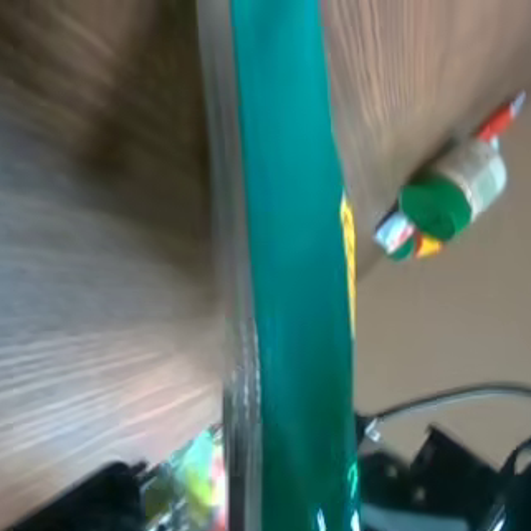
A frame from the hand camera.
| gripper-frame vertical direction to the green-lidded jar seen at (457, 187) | down |
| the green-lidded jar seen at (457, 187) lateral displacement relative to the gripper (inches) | right by 4.2 |
